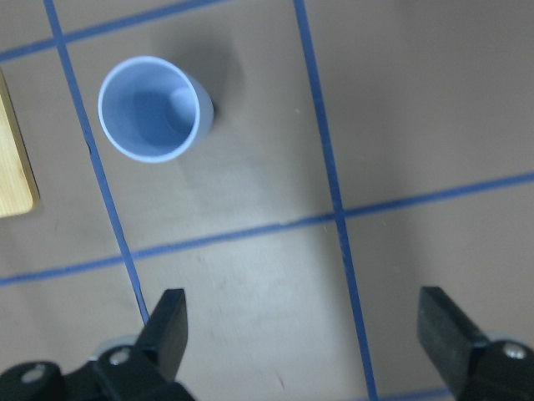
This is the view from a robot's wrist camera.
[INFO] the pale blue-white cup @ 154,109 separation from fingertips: 28.2 centimetres
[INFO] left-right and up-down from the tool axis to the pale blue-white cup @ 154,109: 13.2 centimetres to the left and 7.8 centimetres up
